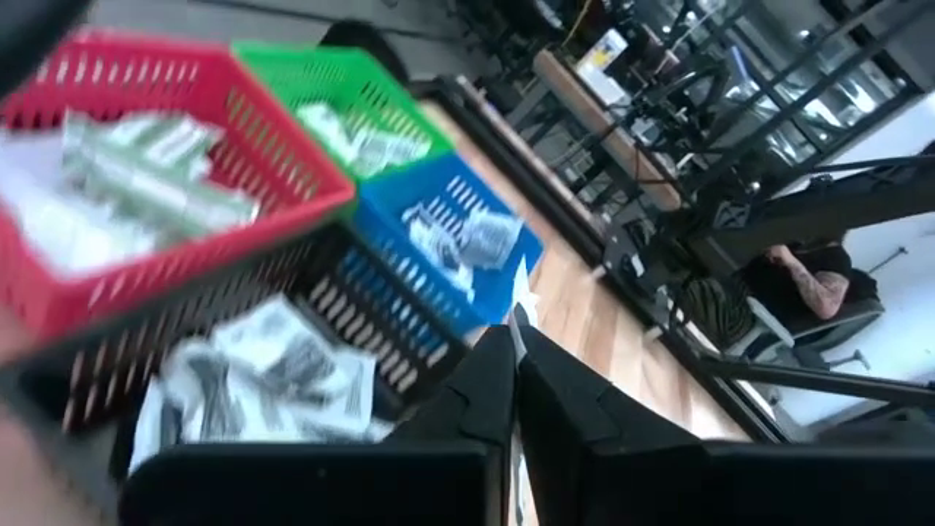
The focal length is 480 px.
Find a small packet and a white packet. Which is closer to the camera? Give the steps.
Small packet: at (491, 228), depth: about 37.8 cm
White packet: at (271, 342), depth: about 21.2 cm
Depths: 21.2 < 37.8
Closer to the camera: white packet
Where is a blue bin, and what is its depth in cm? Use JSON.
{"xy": [440, 177], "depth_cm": 39.7}
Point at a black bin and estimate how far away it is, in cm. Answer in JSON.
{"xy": [73, 389], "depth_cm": 14.2}
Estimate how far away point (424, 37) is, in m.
3.689
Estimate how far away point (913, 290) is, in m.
3.394
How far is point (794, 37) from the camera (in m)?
3.628
